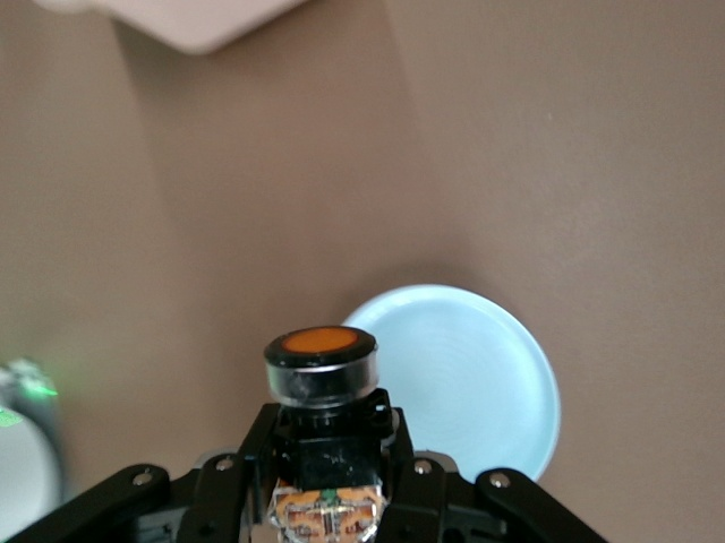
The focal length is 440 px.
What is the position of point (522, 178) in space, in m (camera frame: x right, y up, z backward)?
(0.122, 0.074, -0.339)

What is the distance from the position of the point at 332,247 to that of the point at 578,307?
0.668 feet

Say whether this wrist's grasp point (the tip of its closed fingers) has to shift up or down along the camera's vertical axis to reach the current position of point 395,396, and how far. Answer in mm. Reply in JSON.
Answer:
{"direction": "down", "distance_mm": 43}

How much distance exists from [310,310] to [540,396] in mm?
201

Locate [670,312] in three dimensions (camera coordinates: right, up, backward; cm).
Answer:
(22.1, -2.9, -31.4)

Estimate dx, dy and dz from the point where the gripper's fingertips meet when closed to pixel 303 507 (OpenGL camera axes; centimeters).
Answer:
(-0.8, -1.0, 3.4)

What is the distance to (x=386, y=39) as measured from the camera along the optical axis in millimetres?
366

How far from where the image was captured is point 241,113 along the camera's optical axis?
15.97 inches

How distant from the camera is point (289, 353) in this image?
0.131m

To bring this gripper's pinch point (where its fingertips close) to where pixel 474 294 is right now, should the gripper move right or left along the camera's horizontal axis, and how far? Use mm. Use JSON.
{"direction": "right", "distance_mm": 95}

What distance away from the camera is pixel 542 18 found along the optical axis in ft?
1.089

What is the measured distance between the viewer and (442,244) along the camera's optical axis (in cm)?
35.8

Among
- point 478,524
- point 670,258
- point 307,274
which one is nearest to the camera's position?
point 478,524

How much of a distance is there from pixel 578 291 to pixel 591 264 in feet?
0.074

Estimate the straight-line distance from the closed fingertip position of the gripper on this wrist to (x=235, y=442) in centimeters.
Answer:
29.7

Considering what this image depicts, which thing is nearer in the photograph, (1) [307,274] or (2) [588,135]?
(2) [588,135]

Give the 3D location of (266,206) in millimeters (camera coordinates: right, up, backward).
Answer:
(-90, 61, -401)

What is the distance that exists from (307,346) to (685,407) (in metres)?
0.314

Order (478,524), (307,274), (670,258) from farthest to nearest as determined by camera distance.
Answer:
(307,274) → (670,258) → (478,524)

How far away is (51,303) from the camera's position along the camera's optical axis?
0.477 meters

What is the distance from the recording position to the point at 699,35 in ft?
0.999

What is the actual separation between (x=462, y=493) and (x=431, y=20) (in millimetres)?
359

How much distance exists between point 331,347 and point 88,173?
17.57 inches

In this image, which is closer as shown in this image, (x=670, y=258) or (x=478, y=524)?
(x=478, y=524)

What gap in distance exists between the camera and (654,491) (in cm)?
32.0

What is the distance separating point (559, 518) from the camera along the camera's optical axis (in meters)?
0.096

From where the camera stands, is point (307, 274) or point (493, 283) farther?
point (307, 274)
